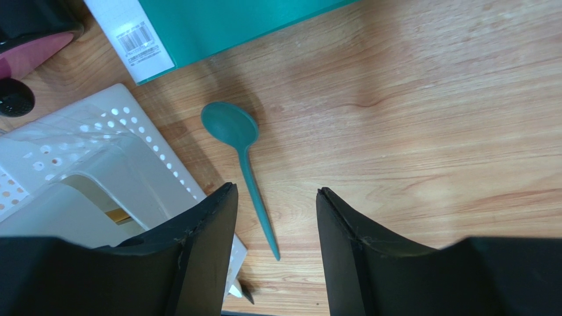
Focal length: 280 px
| direct distance the surface at 51,107–the tabletop at 429,132 (mm) | 326 |
| lens-to-surface at 312,89 distance (mm) | 181 |
| depth at the caddy at 112,141 (mm) | 172 |
| farther target (the teal spoon at 245,164, the tabletop at 429,132) | teal spoon |
| nearest pick (the surface at 58,161, the surface at 44,104) | surface at 58,161 |
